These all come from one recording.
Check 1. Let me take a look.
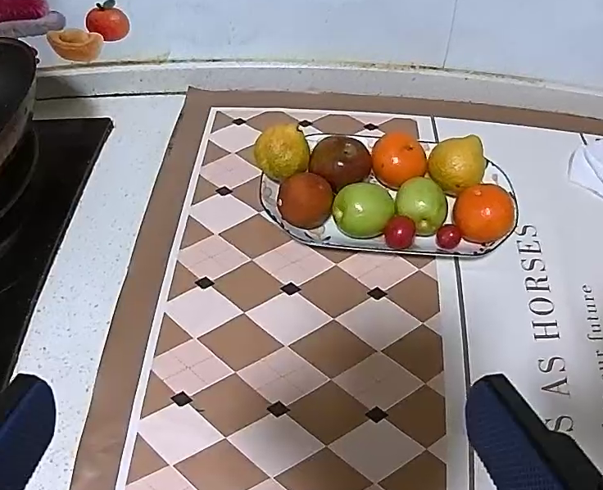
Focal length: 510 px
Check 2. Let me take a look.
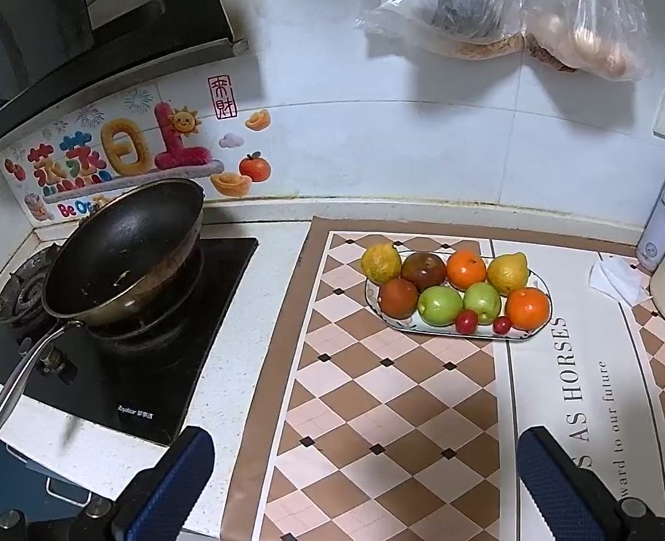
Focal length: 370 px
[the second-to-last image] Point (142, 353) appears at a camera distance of 43.7 cm.
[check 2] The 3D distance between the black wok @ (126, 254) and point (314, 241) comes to 35.4 cm.
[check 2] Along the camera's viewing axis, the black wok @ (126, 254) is 61.2 cm out.
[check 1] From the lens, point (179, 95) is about 66.0 cm away.
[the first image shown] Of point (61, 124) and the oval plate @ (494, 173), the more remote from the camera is point (61, 124).
